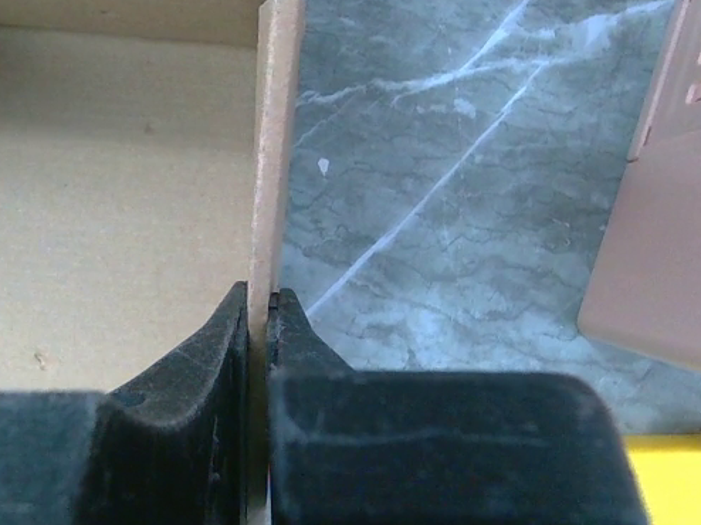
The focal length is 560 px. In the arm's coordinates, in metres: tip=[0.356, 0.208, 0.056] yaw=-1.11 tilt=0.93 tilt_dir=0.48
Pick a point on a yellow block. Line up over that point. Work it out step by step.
Yellow block: pixel (681, 468)
Going straight down, the gripper lands at: (282, 285)
Gap right in the image ~ 0.131 m
Gap up in the image ~ -0.058 m
Image right, in the arm's axes = (cos(yaw), sin(yaw)) = (cos(-1.11), sin(-1.11)) = (0.445, -0.896)
Image up, in the arm's axes = (-sin(yaw), cos(yaw)) = (0.896, 0.445)
Move = gap right * image right + gap up * image up = 0.131 * (0.445, -0.896) + (-0.058) * (0.896, 0.445) = (0.006, -0.143) m
Target = tip + move = (0.356, 0.208) + (0.006, -0.143) = (0.362, 0.065) m
Distance to move = sqrt(0.006**2 + (-0.143)**2) = 0.143 m
Lined up before moving (within 0.02 m)? 0.143 >= 0.02, so no
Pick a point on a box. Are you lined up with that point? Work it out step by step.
Box: pixel (60, 71)
Going straight down, the gripper lands at: (282, 285)
Gap right in the image ~ -0.072 m
Gap up in the image ~ 0.070 m
Image right, in the arm's axes = (cos(yaw), sin(yaw)) = (cos(-1.11), sin(-1.11)) = (0.445, -0.896)
Image up, in the arm's axes = (-sin(yaw), cos(yaw)) = (0.896, 0.445)
Move = gap right * image right + gap up * image up = -0.072 * (0.445, -0.896) + 0.070 * (0.896, 0.445) = (0.031, 0.096) m
Target = tip + move = (0.356, 0.208) + (0.031, 0.096) = (0.387, 0.304) m
Distance to move = sqrt(0.031**2 + 0.096**2) = 0.101 m
Lined up (within 0.02 m)? 0.101 >= 0.02, so no
